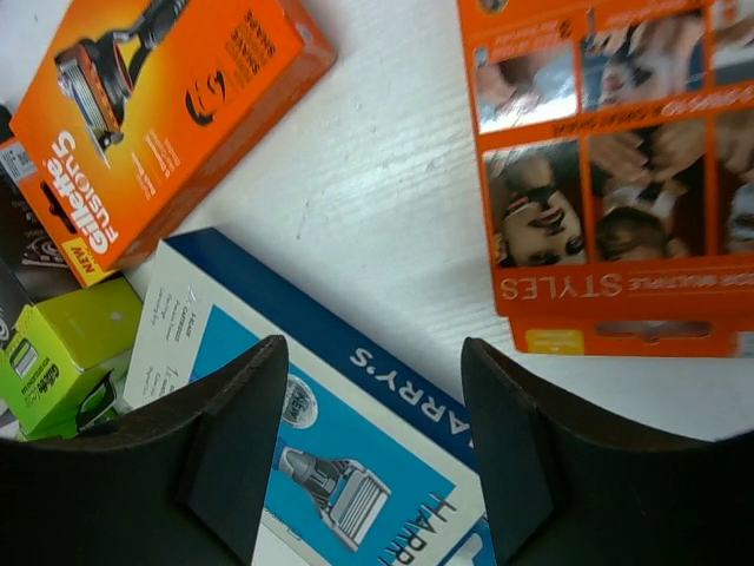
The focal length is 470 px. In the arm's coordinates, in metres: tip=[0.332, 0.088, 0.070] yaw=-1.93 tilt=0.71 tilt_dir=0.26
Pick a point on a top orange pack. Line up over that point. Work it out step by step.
Top orange pack: at (614, 112)
Spot straight below the gripper: (430, 285)
Gap right in the picture ≈ 0.062 m
Gap up in the picture ≈ 0.070 m
Picture right, in the arm's axes = (cos(yaw), sin(yaw)) = (cos(-1.93), sin(-1.93)) = (-0.352, -0.936)
Picture up, in the arm's axes = (-sin(yaw), cos(yaw)) = (0.936, -0.352)
Move = gap right × picture right + gap up × picture up = 0.062 × (-0.352, -0.936) + 0.070 × (0.936, -0.352) = (0.044, -0.083) m
New position = tip + move = (0.332, 0.088) + (0.044, -0.083) = (0.376, 0.005) m
Length of the move = √(0.044² + (-0.083)²) = 0.094 m
Lined up before the move (within 0.02 m)? 0.094 ≥ 0.02, so no
